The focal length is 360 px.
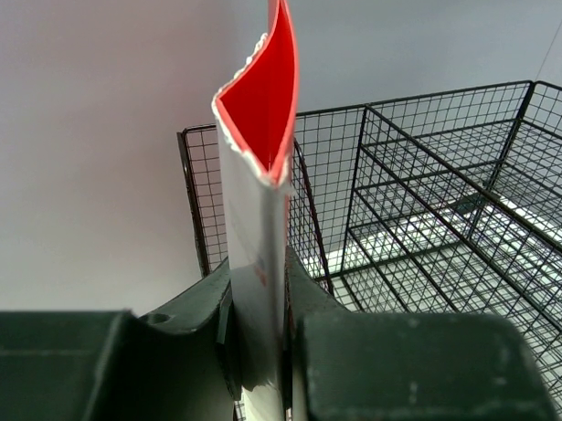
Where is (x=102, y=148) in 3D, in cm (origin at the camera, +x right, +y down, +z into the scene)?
(-15.4, -5.4, 30.7)

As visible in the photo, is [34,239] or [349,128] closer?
[34,239]

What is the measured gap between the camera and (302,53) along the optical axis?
35.4 cm

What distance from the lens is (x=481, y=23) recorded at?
453 mm

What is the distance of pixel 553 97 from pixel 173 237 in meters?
0.630

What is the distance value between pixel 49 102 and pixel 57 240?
0.430 ft

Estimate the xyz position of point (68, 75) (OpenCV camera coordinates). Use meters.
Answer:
(-0.159, -0.101, 0.266)

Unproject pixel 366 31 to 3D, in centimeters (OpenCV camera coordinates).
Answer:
(9.0, -18.8, 37.6)

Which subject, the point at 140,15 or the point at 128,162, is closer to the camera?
the point at 140,15

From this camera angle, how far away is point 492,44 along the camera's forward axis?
1.592ft

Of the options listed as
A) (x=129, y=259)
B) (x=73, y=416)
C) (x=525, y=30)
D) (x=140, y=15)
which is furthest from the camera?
(x=525, y=30)

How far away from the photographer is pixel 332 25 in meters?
0.353

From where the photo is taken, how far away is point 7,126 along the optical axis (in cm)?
26.4

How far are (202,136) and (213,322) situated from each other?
0.930 ft

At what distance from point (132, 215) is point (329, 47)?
26.0 cm

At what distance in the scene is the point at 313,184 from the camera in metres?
0.461

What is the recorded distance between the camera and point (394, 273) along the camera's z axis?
0.497 meters

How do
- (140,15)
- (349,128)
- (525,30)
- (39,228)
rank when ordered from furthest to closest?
(525,30) → (349,128) → (39,228) → (140,15)

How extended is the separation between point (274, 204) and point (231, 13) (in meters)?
0.290

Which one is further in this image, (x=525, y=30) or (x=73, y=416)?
(x=525, y=30)

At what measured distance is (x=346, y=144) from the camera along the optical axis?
451 millimetres

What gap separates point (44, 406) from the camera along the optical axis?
2.9 cm

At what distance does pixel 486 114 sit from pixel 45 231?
558 mm
